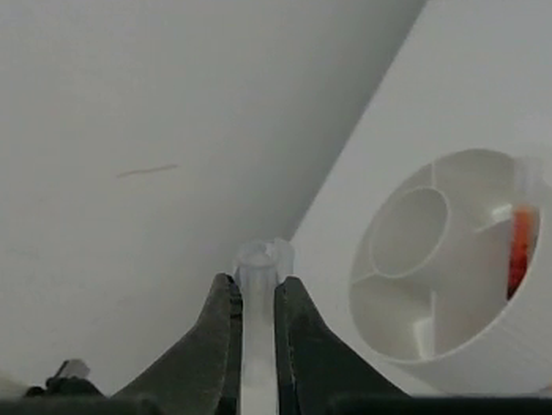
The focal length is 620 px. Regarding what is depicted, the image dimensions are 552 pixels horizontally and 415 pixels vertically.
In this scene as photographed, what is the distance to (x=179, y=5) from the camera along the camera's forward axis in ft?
2.321

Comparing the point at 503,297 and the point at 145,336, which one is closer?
the point at 503,297

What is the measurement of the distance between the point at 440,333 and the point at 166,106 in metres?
0.467

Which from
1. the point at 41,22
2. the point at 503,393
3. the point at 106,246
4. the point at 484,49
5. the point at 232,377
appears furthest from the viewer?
the point at 106,246

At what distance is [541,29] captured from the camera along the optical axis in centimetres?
55.7

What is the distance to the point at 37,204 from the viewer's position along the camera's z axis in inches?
26.70

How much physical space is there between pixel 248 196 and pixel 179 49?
0.198 metres

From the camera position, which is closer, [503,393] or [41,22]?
[503,393]

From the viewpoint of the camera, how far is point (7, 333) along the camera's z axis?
687 mm

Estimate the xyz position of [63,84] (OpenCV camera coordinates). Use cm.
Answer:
(-23.1, -13.4, 66.9)

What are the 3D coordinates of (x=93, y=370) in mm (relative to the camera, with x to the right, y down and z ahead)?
(-216, 192, 735)

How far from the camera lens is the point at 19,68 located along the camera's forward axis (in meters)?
0.648

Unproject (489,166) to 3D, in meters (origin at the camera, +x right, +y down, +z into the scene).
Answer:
(0.138, -0.027, 0.400)

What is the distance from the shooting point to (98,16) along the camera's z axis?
26.47 inches

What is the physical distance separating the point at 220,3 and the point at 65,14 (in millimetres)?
178

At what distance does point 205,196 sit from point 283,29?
228 millimetres

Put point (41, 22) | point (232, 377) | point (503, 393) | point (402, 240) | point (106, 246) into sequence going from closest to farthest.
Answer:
point (232, 377), point (503, 393), point (402, 240), point (41, 22), point (106, 246)

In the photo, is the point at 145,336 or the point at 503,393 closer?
the point at 503,393

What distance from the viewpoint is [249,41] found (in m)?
0.750

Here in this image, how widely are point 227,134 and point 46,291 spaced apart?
0.278 m

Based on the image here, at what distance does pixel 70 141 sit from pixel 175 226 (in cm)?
15.9

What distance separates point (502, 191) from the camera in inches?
16.14

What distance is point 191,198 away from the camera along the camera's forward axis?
2.468 feet
